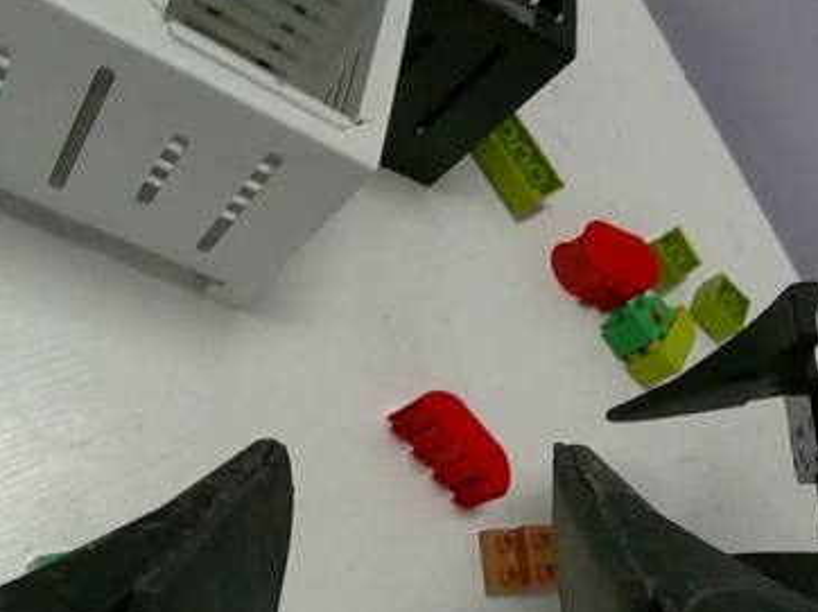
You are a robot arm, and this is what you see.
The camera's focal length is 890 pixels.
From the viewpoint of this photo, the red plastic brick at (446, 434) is 42.4 cm away.
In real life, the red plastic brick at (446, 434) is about 6.1 cm long.
